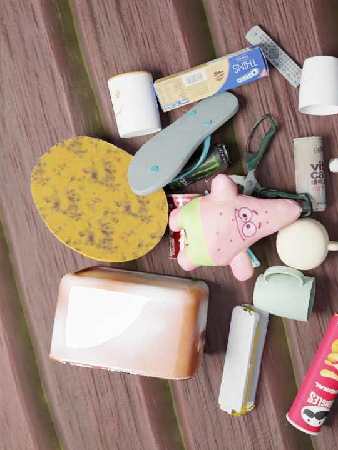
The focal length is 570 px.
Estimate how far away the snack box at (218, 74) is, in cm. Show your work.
Opposite edges: (156, 97), (265, 58)
True size across the line of sight ≈ 21.2 cm
Apparent size = √((265 - 156)² + (97 - 58)²) = 116 px
Depth = focal length · true size / apparent size = 570 · 21.2 / 116 = 104.2 cm
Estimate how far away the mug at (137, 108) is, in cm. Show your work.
Opposite edges: (128, 72), (141, 135)
True size across the line of sight ≈ 12.1 cm
Apparent size = √((141 - 128)² + (135 - 72)²) = 64 px
Depth = focal length · true size / apparent size = 570 · 12.1 / 64 = 107.8 cm
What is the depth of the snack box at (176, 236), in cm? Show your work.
Opposite edges: (174, 193), (174, 259)
True size across the line of sight ≈ 12.3 cm
Apparent size = 259 - 193 = 66 px
Depth = focal length · true size / apparent size = 570 · 12.3 / 66 = 106.2 cm
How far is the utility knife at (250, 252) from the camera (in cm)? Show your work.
Opposite edges: (208, 191), (258, 266)
True size across the line of sight ≈ 17.3 cm
Apparent size = √((258 - 208)² + (266 - 191)²) = 90 px
Depth = focal length · true size / apparent size = 570 · 17.3 / 90 = 109.6 cm
